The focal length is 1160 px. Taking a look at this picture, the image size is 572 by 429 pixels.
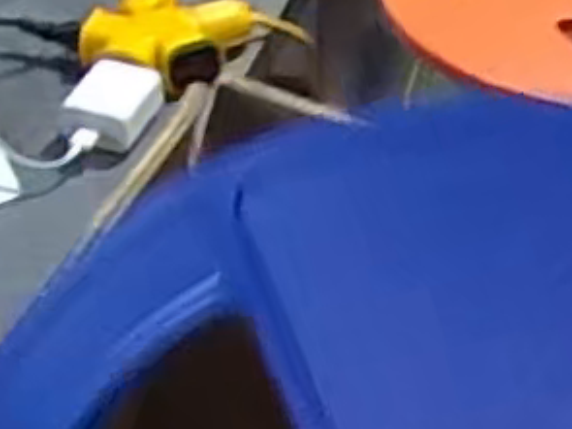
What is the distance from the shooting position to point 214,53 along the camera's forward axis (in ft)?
2.53

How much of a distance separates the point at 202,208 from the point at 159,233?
0.01m

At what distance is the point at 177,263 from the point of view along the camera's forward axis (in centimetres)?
26.4

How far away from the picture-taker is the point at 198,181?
26.1 cm

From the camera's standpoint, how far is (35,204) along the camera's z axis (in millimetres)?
680

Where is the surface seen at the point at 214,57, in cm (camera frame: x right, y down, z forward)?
(-4.8, -10.5, 77.0)

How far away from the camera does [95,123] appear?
27.79 inches

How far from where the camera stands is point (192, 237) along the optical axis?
262 mm

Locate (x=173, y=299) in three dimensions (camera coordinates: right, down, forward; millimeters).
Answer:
(-26, 19, 265)

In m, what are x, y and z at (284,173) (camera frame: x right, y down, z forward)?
(0.000, -0.009, 0.249)

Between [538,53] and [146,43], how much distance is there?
25.7cm

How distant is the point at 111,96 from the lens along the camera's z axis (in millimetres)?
710

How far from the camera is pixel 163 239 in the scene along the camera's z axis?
0.27m

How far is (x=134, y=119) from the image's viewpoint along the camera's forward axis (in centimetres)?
70.7
